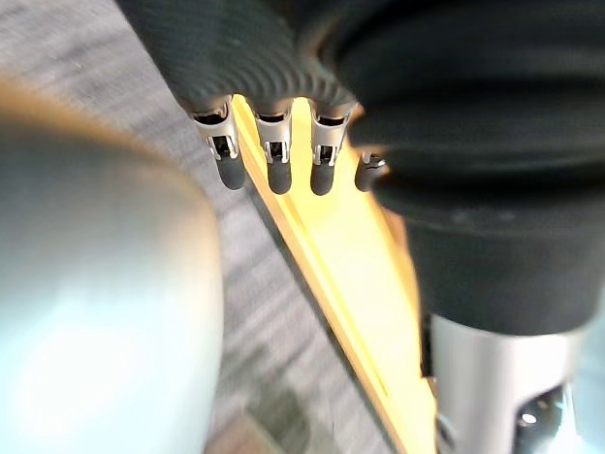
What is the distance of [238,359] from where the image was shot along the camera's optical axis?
595 mm

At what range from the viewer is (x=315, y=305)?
0.69 metres

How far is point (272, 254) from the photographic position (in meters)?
0.62

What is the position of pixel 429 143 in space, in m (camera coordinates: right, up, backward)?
(0.028, 0.018, -0.065)

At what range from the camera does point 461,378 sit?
0.365 ft

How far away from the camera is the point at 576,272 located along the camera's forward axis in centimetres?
7.1

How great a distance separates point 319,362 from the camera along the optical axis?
705mm

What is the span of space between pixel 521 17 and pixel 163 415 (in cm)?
12.4

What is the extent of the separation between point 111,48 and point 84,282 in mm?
547

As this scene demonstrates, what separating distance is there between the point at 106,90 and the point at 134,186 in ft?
1.60

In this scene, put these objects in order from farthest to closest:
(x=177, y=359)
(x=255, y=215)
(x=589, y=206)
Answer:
(x=255, y=215) → (x=177, y=359) → (x=589, y=206)

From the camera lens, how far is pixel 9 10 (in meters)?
0.42

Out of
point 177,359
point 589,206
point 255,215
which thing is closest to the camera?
point 589,206

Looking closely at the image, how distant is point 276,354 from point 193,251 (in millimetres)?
599

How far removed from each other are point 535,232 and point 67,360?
112 mm

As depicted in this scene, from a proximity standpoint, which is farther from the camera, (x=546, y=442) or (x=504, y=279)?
(x=546, y=442)

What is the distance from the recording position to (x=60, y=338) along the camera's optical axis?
6.8 cm

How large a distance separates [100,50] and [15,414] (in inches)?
22.27

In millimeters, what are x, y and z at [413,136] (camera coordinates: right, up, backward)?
(25, 20, -66)

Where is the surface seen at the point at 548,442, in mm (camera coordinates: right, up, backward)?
(98, -86, -109)

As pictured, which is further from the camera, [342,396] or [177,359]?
[342,396]

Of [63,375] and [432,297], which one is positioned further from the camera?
[432,297]

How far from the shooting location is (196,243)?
0.11 metres
